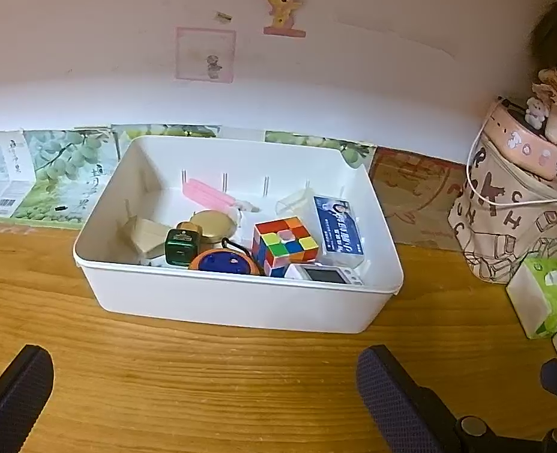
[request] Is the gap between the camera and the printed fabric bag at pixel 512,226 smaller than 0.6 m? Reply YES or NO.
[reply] YES
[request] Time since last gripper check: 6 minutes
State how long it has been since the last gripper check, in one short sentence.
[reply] The last gripper check was 6 minutes ago.
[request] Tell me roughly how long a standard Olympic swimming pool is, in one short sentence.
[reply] An Olympic swimming pool is 50 metres long.
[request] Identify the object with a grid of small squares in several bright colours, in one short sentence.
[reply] It is a Rubik's-style puzzle cube.
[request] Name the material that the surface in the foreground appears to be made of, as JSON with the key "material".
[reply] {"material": "wood"}
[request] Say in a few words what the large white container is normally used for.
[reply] Holding and organizing small items
